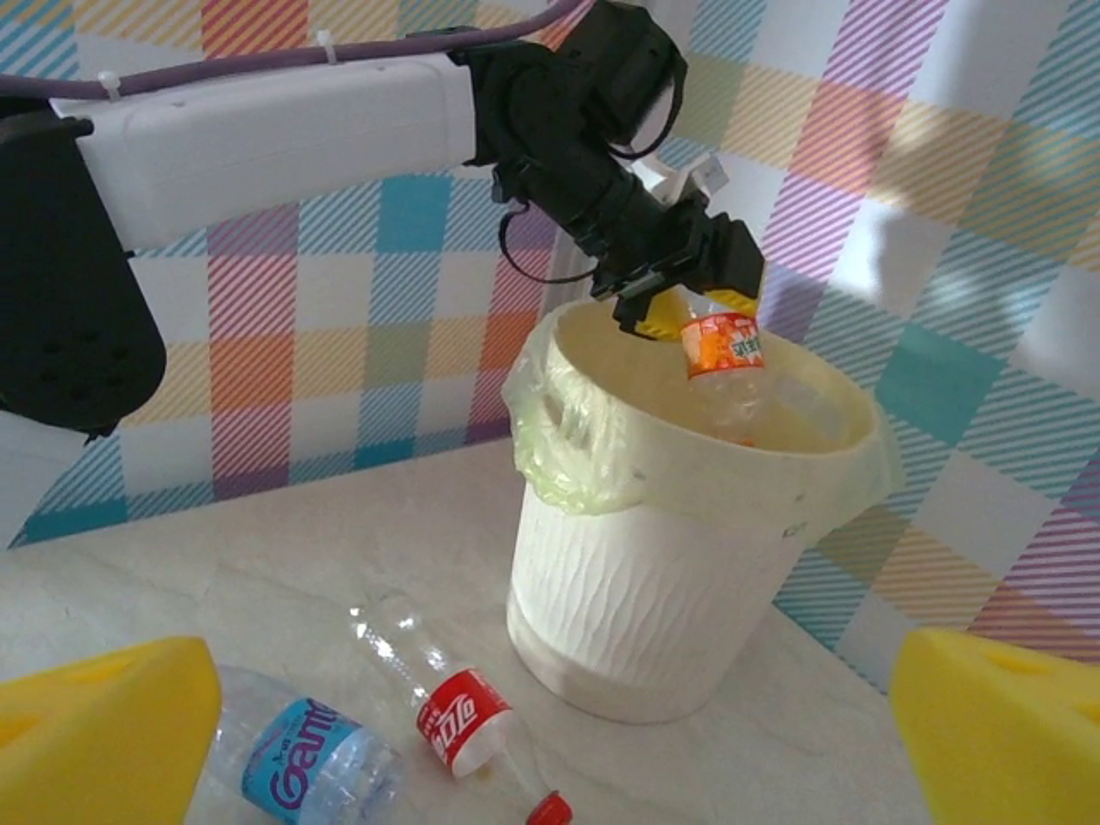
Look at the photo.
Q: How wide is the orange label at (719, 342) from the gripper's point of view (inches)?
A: 2.1
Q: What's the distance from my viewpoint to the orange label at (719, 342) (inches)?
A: 19.0
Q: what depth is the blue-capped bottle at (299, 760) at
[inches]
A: 16.6
